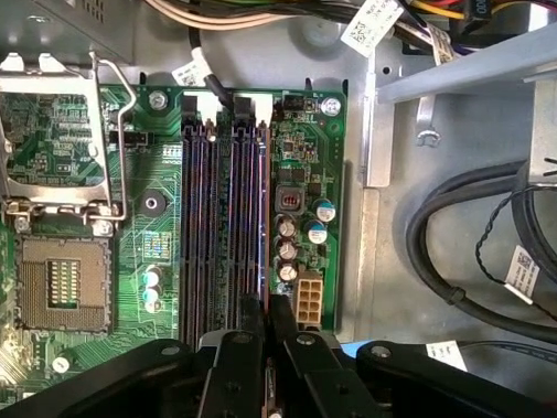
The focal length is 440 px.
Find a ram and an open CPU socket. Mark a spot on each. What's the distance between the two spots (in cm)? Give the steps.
Ram: at (265, 234), depth: about 17.7 cm
Open CPU socket: at (63, 282), depth: about 18.9 cm
Gap in the image plane: about 9.0 cm
Depth gap = 18.9 - 17.7 = 1.2 cm
Total distance = sqrt(gap in the image plane^2 + depth gap^2) = sqrt(9.0^2 + 1.2^2) = 9.1 cm
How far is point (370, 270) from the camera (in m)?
0.201
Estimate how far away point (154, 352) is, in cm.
10.0
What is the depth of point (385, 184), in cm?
18.9
